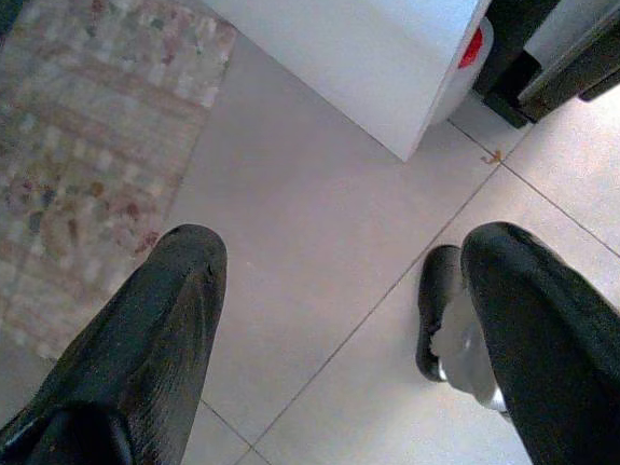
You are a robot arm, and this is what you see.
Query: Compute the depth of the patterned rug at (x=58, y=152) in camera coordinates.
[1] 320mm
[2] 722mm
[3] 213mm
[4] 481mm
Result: 2
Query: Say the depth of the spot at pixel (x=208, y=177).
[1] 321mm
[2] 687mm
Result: 2
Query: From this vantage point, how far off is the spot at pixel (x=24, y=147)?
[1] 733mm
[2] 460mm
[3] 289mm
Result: 1
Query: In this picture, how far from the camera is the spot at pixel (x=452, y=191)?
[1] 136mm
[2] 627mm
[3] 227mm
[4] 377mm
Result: 2
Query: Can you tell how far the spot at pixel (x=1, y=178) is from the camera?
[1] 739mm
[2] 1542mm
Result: 1
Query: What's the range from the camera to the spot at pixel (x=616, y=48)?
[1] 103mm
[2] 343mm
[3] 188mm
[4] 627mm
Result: 2
